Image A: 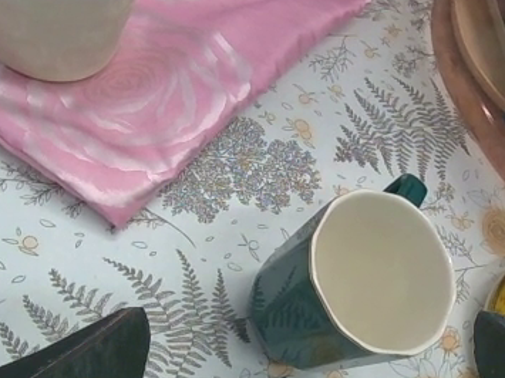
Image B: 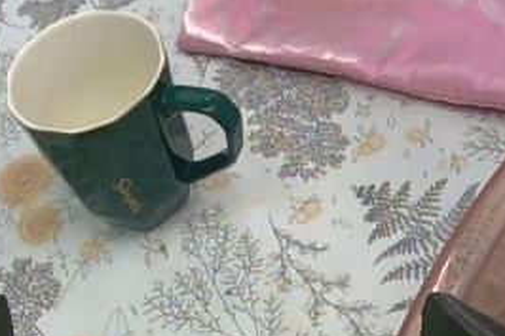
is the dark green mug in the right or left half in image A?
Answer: right
